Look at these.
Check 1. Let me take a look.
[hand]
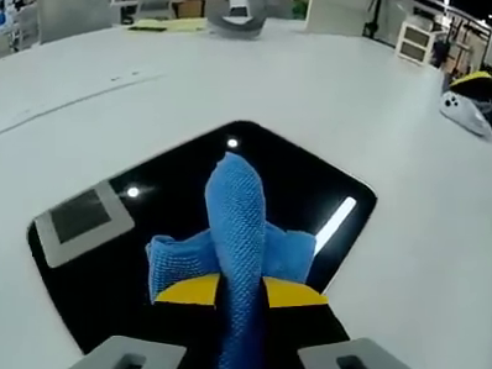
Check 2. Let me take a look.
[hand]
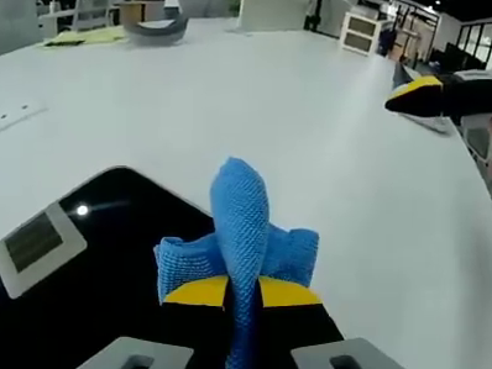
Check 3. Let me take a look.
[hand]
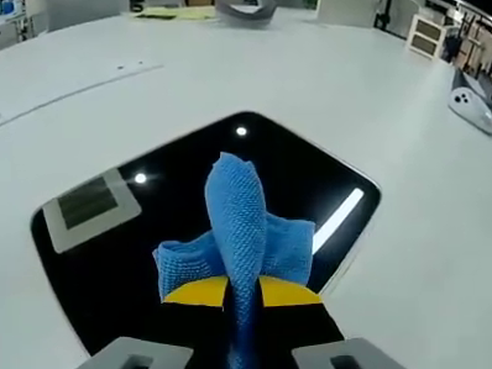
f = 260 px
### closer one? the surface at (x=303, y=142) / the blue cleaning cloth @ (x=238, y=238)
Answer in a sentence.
Of the surface at (x=303, y=142) and the blue cleaning cloth @ (x=238, y=238), the shallower in depth is the blue cleaning cloth @ (x=238, y=238).

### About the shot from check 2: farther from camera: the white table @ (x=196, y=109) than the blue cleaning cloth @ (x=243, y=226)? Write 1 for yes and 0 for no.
1

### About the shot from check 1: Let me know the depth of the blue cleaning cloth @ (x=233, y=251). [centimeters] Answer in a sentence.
From where the picture was taken, the blue cleaning cloth @ (x=233, y=251) is about 11.4 centimetres away.

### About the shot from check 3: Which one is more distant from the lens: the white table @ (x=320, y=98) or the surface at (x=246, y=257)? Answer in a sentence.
As for the white table @ (x=320, y=98) and the surface at (x=246, y=257), the farther away is the white table @ (x=320, y=98).

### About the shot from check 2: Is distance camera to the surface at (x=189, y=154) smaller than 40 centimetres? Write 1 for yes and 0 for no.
1

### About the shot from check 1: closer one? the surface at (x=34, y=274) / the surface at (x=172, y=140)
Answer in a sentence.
Out of the surface at (x=34, y=274) and the surface at (x=172, y=140), closest to the camera is the surface at (x=34, y=274).

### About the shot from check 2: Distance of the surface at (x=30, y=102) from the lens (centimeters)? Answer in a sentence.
The surface at (x=30, y=102) appears at a camera distance of 25.7 centimetres.

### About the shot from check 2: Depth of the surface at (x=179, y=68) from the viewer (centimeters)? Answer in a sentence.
In camera coordinates, the surface at (x=179, y=68) has a depth of 41.3 centimetres.

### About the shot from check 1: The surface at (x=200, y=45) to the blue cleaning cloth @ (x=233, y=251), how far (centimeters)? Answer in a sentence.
The real-world distance between the surface at (x=200, y=45) and the blue cleaning cloth @ (x=233, y=251) is approximately 54.9 centimetres.

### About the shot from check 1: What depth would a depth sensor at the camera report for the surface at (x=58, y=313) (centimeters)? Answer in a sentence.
From where the picture was taken, the surface at (x=58, y=313) is about 9.9 centimetres away.

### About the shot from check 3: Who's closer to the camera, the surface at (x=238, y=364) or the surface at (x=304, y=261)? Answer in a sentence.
Measured from the camera, the closer of the surface at (x=238, y=364) and the surface at (x=304, y=261) is the surface at (x=238, y=364).

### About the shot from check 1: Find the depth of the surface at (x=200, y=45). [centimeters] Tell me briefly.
The depth of the surface at (x=200, y=45) is 52.9 centimetres.

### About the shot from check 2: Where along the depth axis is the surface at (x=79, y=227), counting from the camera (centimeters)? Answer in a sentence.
The z-distance from the camera to the surface at (x=79, y=227) is 14.1 centimetres.

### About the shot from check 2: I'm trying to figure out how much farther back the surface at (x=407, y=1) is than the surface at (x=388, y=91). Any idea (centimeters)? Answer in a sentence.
The depth gap between the surface at (x=388, y=91) and the farther surface at (x=407, y=1) is 342.3 centimetres.

